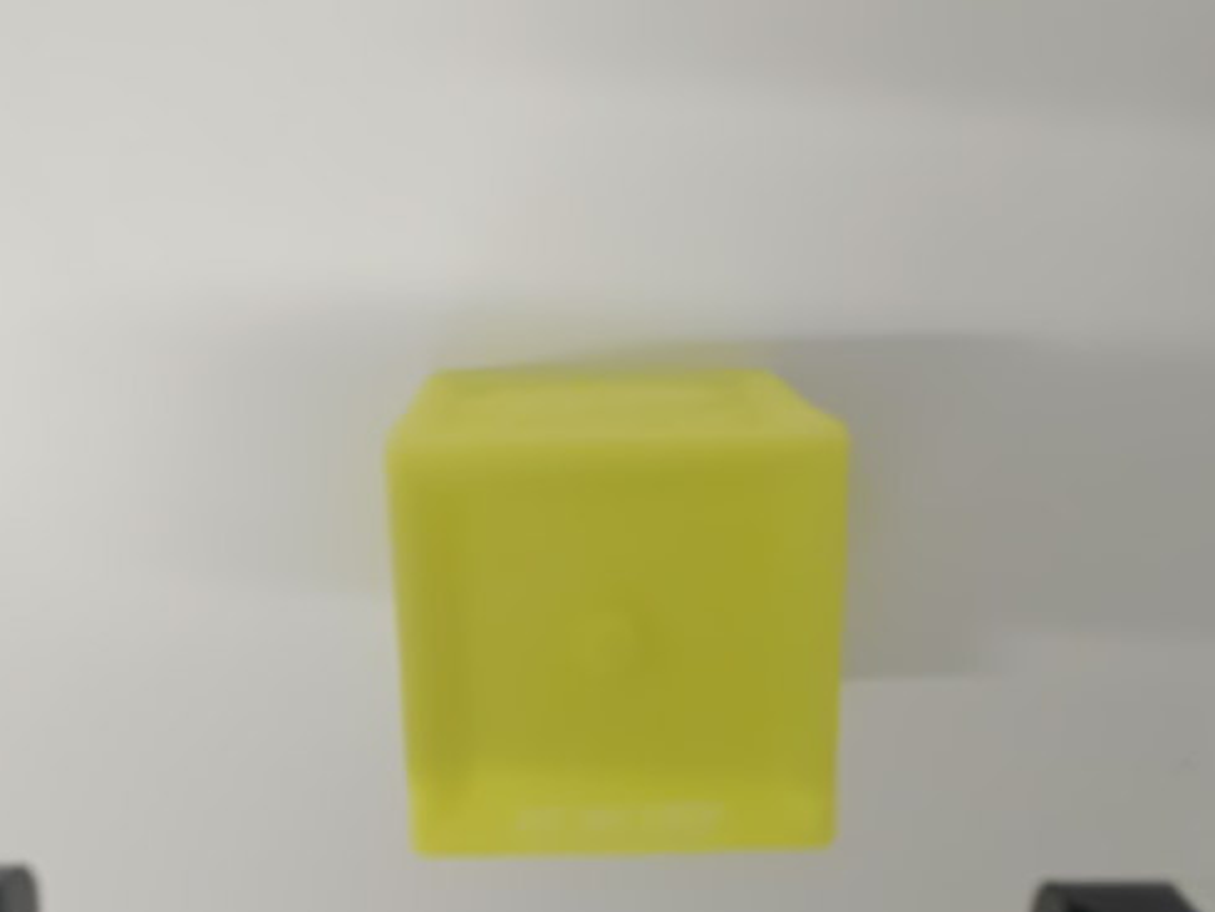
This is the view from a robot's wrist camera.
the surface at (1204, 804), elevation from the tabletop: 0.0 inches
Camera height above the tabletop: 7.8 inches
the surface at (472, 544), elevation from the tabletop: 2.1 inches
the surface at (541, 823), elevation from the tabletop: 2.1 inches
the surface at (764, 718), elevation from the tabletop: 2.0 inches
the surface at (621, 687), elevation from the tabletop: 2.1 inches
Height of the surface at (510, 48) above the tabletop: 0.0 inches
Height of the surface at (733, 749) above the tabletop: 2.0 inches
